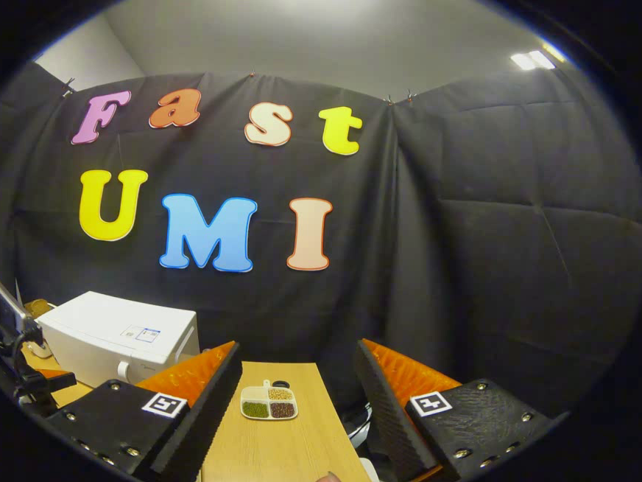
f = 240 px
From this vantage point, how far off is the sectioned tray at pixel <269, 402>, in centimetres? From the viewpoint of this photo, the sectioned tray at pixel <269, 402> is 49.2 centimeters away.
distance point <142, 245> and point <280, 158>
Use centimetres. From point <142, 245> to point <280, 158> it is 63.6 centimeters.
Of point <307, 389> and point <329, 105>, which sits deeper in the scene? Measured from the camera, the farther of point <307, 389> and point <329, 105> is point <329, 105>.
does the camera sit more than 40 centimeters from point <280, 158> yep
